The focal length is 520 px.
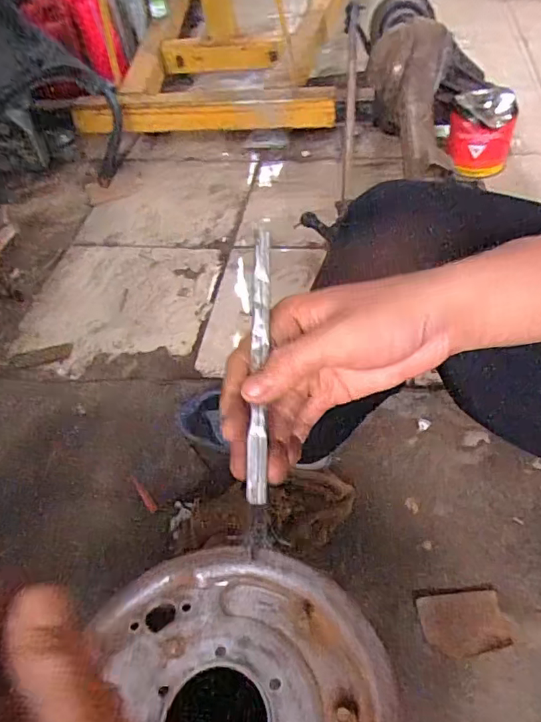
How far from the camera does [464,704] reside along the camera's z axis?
21.70 inches

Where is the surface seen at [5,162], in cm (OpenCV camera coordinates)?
(-71.8, -53.4, 147.6)

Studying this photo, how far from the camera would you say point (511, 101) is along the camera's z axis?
4.163ft

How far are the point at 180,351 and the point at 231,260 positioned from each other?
290 millimetres

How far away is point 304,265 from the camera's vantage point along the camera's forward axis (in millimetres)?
1159

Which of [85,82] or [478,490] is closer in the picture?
[478,490]

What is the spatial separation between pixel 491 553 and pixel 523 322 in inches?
19.63

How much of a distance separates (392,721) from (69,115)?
59.25 inches

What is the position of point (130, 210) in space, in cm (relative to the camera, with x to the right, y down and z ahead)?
(-35.7, -38.1, 137.0)

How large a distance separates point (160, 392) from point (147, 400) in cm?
2.7

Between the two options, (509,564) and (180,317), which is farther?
(180,317)

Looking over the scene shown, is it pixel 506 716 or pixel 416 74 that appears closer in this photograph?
pixel 506 716

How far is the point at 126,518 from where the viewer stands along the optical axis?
0.768m

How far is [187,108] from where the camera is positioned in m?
1.381

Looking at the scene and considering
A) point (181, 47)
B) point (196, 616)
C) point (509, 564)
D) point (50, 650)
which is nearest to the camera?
point (50, 650)

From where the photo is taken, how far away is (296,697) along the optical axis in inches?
16.37

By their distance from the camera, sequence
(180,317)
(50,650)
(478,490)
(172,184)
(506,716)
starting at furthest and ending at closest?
(172,184), (180,317), (478,490), (506,716), (50,650)

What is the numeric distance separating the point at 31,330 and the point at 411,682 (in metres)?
0.930

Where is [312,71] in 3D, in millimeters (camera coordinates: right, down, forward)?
(155, -1040, 1949)

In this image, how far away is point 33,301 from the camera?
1.133m

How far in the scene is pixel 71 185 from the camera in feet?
4.902

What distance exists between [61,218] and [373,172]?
33.07 inches

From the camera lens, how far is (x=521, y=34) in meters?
1.915
